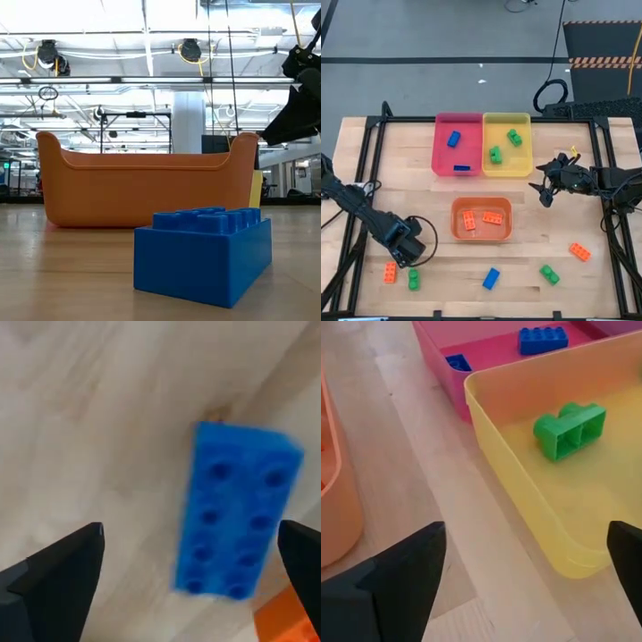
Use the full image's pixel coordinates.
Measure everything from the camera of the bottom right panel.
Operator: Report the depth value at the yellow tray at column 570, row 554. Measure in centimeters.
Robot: 16.1 centimeters.
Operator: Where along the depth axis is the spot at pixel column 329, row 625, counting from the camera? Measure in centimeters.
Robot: 4.7 centimeters.
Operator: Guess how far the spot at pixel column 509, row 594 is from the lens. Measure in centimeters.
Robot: 20.0 centimeters.
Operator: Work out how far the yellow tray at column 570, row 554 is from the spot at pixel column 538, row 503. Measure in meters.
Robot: 0.036 meters.
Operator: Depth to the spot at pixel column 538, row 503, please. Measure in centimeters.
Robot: 17.7 centimeters.
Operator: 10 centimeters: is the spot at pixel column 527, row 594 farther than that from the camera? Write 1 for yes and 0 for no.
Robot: 1
